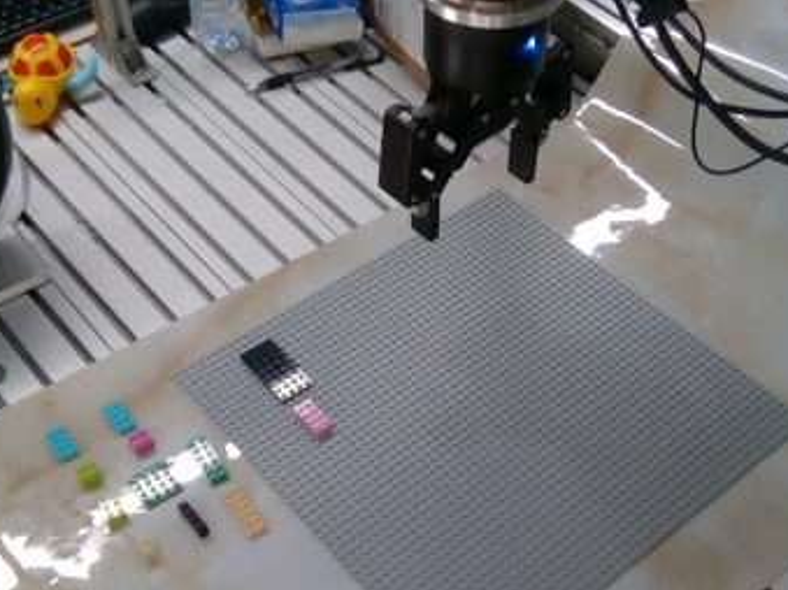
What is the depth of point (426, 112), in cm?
64.6
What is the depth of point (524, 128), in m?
0.735
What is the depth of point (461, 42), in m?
0.613
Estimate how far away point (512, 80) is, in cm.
63.1
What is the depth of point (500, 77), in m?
0.627
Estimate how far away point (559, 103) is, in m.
0.720
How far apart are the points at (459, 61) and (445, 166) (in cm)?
7.2
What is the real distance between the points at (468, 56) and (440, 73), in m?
0.025
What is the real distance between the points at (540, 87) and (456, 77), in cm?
11.6
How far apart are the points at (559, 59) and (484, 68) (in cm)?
9.0
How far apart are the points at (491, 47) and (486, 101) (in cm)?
5.8
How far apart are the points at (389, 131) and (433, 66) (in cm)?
4.6
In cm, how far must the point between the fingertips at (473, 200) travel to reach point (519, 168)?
4.4
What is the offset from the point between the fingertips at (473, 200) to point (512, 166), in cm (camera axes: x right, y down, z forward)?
2.9, -2.8, 1.8
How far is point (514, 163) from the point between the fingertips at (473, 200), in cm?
4.4
